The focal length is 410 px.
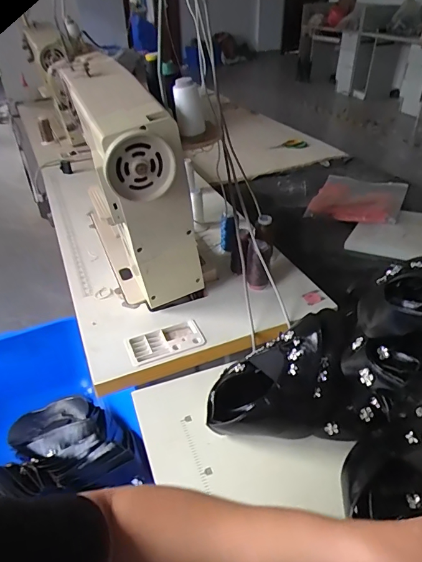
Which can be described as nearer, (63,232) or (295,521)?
(295,521)

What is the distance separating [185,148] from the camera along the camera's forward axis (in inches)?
29.40

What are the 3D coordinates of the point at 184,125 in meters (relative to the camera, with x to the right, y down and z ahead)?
(-0.053, -0.313, 0.833)

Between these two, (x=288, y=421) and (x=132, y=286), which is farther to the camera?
(x=132, y=286)

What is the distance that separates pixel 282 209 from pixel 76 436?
903 millimetres

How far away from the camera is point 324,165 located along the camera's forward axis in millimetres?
1659

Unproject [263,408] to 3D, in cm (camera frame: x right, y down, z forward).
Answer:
(8.0, 19.3, 62.4)

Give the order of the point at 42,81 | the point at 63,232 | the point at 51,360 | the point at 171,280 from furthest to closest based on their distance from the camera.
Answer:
the point at 42,81
the point at 63,232
the point at 51,360
the point at 171,280

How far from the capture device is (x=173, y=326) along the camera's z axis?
33.77 inches

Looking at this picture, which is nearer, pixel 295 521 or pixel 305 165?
pixel 295 521

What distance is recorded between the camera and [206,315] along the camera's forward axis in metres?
0.885

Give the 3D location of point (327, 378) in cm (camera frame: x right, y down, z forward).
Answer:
(17.9, 14.9, 63.1)

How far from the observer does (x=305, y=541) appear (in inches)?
10.66

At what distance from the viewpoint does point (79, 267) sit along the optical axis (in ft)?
3.314

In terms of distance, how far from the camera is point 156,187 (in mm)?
678

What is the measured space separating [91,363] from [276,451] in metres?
0.384

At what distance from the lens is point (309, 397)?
623mm

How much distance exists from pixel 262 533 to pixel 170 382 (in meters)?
0.490

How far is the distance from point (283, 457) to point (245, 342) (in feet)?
0.804

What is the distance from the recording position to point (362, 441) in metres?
0.616

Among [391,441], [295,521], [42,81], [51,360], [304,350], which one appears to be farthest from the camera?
[42,81]

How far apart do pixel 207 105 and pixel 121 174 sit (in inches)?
11.08

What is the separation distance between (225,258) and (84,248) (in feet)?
1.304
